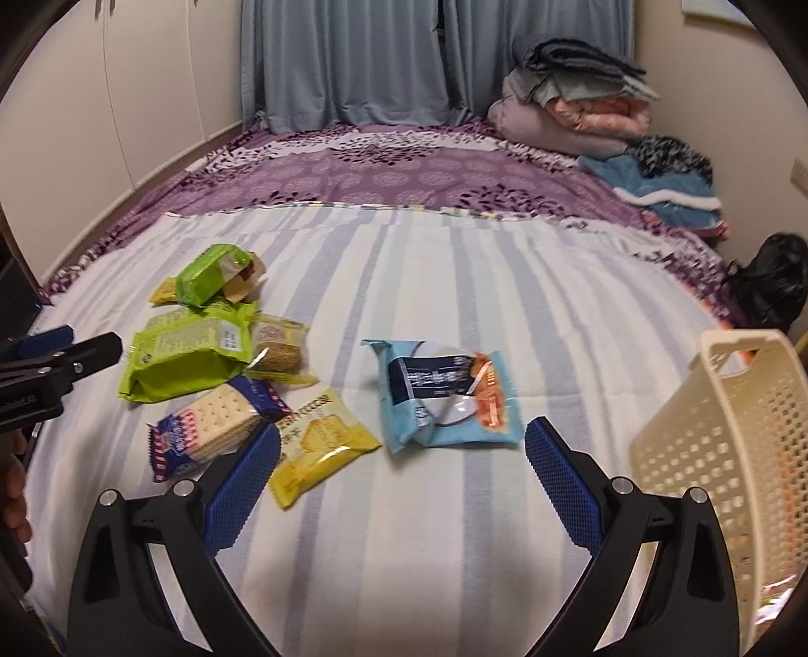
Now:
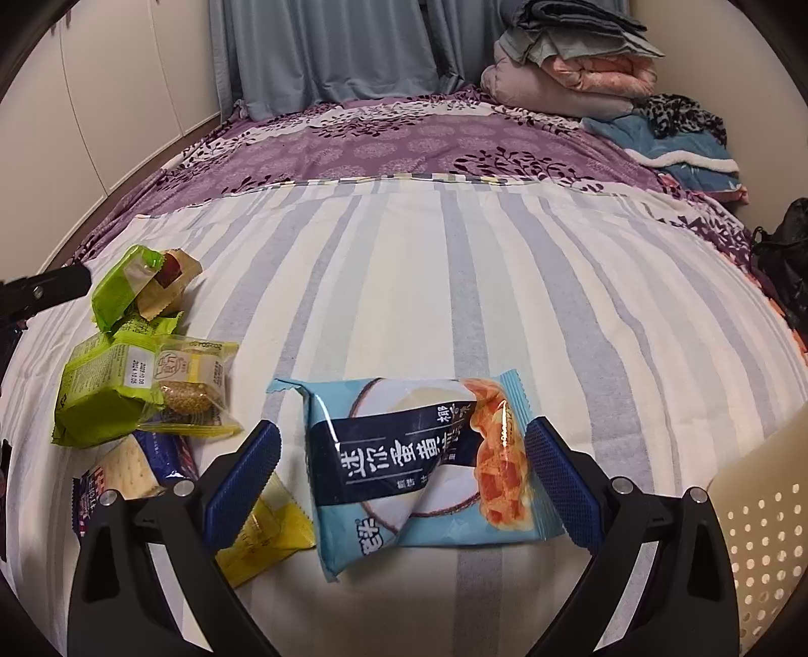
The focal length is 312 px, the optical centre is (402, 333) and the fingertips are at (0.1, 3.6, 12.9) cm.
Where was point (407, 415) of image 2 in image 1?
[439, 359]
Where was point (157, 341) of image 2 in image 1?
[243, 319]
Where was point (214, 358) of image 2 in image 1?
[300, 332]
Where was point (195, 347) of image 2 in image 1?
[285, 324]
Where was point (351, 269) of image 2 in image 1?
[388, 283]
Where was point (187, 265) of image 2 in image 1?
[258, 265]
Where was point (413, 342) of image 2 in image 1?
[434, 331]
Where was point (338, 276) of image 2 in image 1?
[379, 287]
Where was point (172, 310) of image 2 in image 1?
[250, 298]
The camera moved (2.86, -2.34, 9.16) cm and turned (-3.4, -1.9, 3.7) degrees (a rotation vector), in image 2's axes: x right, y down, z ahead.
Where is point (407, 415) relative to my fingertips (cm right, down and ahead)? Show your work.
In image 1: (439, 359)
Lens distortion: small
With the camera's turn undone = (439, 359) rotated by (3.4, 1.9, -3.7) degrees = (450, 338)
Disparity in y = 338 − 415 = -77 px
Pixels from centre = 338 − 333 = 5 px
Depth = (focal length × move down − pixels from centre × move ahead) / disparity = (312 × (-2.34) − 5 × 9.16) / (-77) = (-730.08 − 45.8) / (-77) = -775.88 / (-77) = 10.1 cm
Right of the camera = (x − centre x) × depth / focal length = (407 − 402) × 10.1 / 312 = 0.2 cm
Down from the camera = (y − centre y) × depth / focal length = (415 − 333) × 10.1 / 312 = 2.7 cm
From the fingertips = (right, down, depth) − fingertips = (0.2, 2.7, 10.1) − (0.1, 3.6, 12.9) = (0.1, -0.9, -2.8) cm
Between the fingers? maybe
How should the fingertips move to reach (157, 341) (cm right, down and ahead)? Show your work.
In image 1: (243, 319)
Lens distortion: too large to triangulate
Estimated depth ≈ 15.6 cm
Right of the camera ≈ -16.0 cm
Down from the camera ≈ 0.6 cm
From the fingertips = (right, down, depth) − fingertips = (-16.0, 0.6, 15.6) − (0.1, 3.6, 12.9) = (-16.1, -3.0, 2.7) cm
Between the fingers? no
